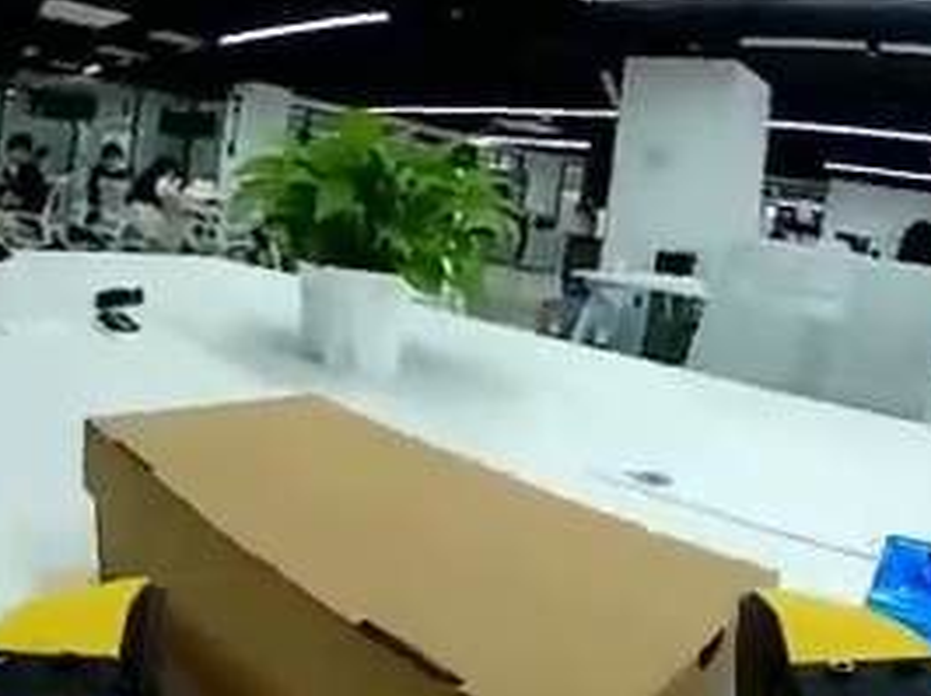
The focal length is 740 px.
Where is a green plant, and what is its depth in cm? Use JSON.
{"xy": [362, 197], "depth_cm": 88.9}
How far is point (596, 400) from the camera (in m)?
0.931
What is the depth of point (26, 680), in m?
0.072
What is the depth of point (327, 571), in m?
0.233
